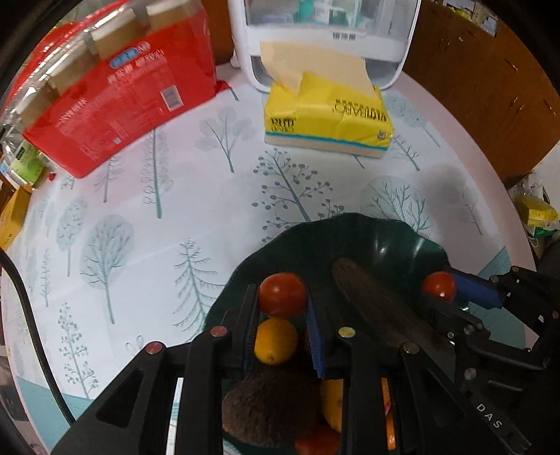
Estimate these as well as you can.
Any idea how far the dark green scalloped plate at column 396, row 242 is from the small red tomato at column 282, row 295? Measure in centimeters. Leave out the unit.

11.4

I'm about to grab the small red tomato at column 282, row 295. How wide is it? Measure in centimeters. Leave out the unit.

2.5

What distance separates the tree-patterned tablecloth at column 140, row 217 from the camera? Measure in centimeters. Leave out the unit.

19.8

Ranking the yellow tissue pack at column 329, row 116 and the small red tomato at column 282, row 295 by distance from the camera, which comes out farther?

yellow tissue pack

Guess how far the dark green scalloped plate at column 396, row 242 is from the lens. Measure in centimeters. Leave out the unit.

15.9

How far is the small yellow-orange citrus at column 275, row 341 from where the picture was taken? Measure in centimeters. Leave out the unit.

12.5

